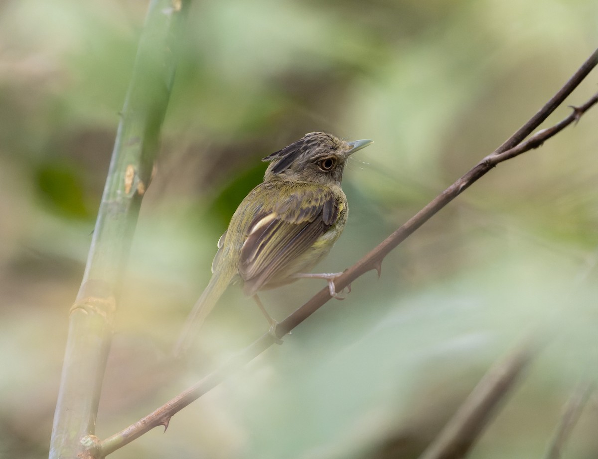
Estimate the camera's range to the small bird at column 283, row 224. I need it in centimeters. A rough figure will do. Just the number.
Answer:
29
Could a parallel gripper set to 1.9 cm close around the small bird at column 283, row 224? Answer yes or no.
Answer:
No.
